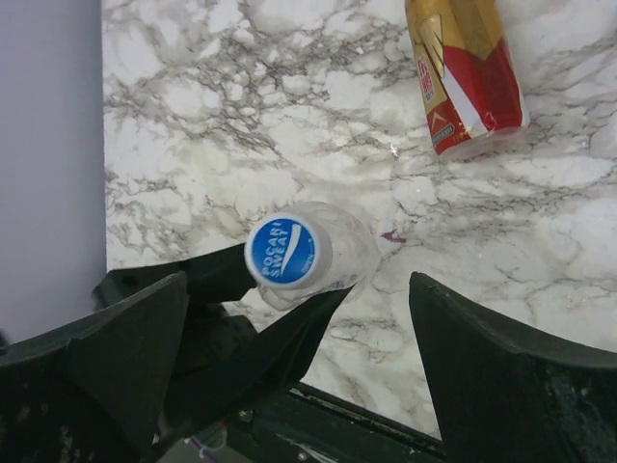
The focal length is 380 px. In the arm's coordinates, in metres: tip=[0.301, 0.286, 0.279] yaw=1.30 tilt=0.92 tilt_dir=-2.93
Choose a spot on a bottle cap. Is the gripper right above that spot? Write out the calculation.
Bottle cap: at (287, 251)
Where the gripper would land: (296, 283)
Gap right in the image ≈ 0.002 m
Gap up in the image ≈ 0.014 m
Image right, in the arm's axes = (cos(yaw), sin(yaw)) = (cos(1.30), sin(1.30)) = (0.267, 0.964)
Image up, in the arm's axes = (-sin(yaw), cos(yaw)) = (-0.964, 0.267)
Move = gap right * image right + gap up * image up = 0.002 * (0.267, 0.964) + 0.014 * (-0.964, 0.267) = (-0.013, 0.006) m
New position = tip + move = (0.301, 0.286) + (-0.013, 0.006) = (0.288, 0.292) m
Length of the move = sqrt((-0.013)^2 + 0.006^2) = 0.014 m
Lined up (within 0.02 m)? 0.014 < 0.02, so yes
